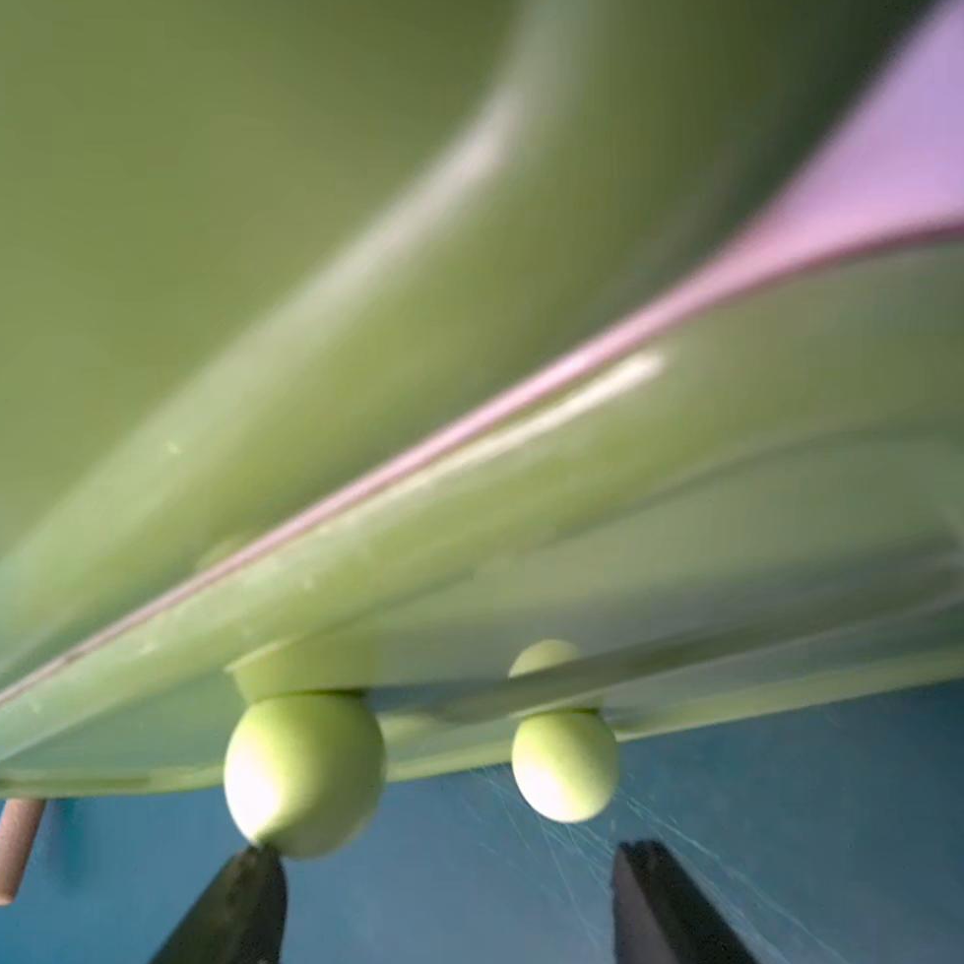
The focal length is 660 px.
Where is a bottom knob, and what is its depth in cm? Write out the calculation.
Pixel: (566, 767)
Opposite edges: (513, 774), (619, 761)
Size in pixels = sqrt((619 - 513)^2 + (774 - 761)^2) = 107 px
True size: about 2.1 cm
Depth = focal length * true size / size in pixels = 660 * 2.1 / 107 = 13.0 cm
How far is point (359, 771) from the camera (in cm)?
9.5
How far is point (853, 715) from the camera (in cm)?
15.1
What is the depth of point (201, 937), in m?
0.072
